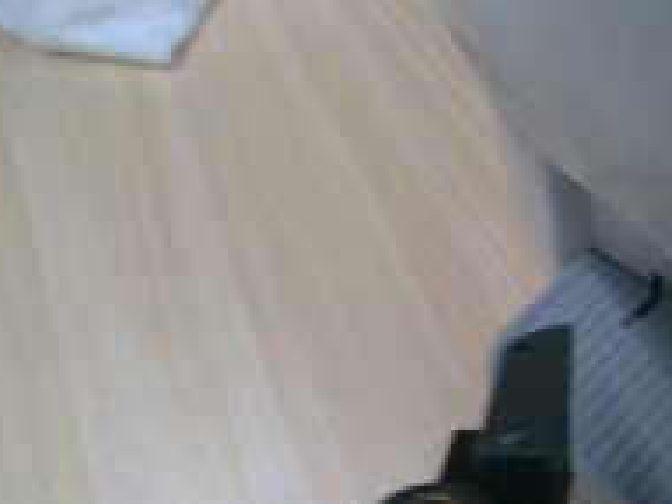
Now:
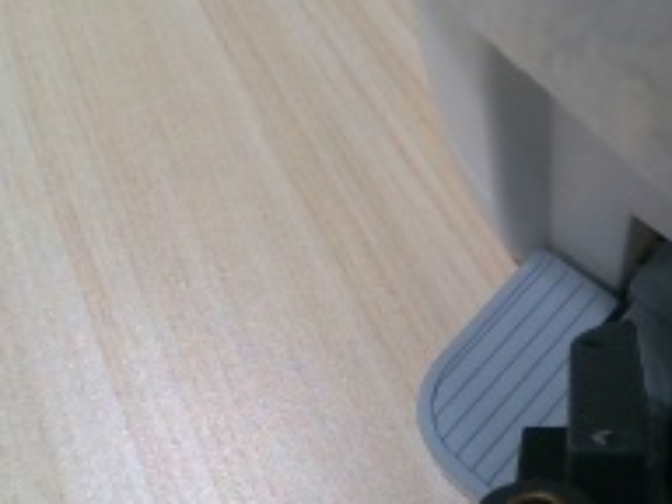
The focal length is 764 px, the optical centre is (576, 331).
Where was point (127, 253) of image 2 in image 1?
[286, 308]
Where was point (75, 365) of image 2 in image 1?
[249, 387]
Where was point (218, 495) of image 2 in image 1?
[351, 479]
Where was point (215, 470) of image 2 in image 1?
[348, 462]
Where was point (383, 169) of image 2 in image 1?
[472, 246]
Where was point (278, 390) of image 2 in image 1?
[394, 405]
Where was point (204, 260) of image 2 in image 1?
[341, 313]
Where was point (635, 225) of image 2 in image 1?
[654, 277]
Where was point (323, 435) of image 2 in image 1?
[427, 438]
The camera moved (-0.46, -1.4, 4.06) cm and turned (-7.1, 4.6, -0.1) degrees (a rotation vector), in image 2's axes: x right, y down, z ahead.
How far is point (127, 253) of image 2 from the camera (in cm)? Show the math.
In image 1: (286, 308)
Lens distortion: small
Corrected for the turn = (286, 308) rotated by (7.1, -4.6, 0.1) degrees = (210, 209)
Shift in x = 210 − 127 = 83 px
Pixels from centre = 210 − 576 = -366 px
Depth = (focal length × move right − pixels from centre × move ahead) / shift = (764 × (-0.46) − (-366) × 4.06) / 83 = (-351.44 − (-1485.96)) / 83 = 1134.52 / 83 = 13.7 cm
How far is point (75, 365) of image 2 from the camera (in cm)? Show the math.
In image 1: (249, 387)
Lens distortion: small
Corrected for the turn = (249, 387) rotated by (7.1, -4.6, 0.1) degrees = (174, 292)
Shift in x = 174 − 75 = 99 px
Pixels from centre = 174 − 576 = -402 px
Depth = (focal length × move right − pixels from centre × move ahead) / shift = (764 × (-0.46) − (-402) × 4.06) / 99 = (-351.44 − (-1632.12)) / 99 = 1280.68 / 99 = 12.9 cm
